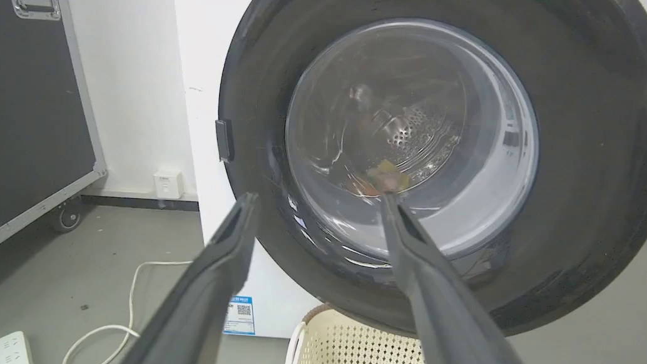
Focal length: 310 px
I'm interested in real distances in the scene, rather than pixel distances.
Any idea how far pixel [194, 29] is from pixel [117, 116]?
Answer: From pixel [194, 29] to pixel [117, 116] it is 0.846 metres.
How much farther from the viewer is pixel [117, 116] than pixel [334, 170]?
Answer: Pixel [117, 116] sits deeper in the scene than pixel [334, 170], by 0.540 metres.
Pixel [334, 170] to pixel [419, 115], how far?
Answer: As the crow flies, pixel [334, 170] to pixel [419, 115] is 0.162 metres.
